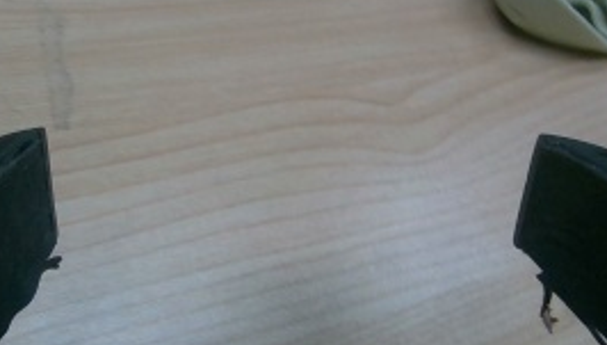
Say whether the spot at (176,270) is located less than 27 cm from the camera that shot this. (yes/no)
yes

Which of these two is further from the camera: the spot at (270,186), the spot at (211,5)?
the spot at (211,5)

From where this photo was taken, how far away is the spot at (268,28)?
21.9 cm

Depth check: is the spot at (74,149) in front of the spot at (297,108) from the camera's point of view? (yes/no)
yes

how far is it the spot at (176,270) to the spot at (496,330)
8.6 cm

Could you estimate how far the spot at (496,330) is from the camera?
14.0 cm

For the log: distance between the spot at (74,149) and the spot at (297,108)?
8.1 cm

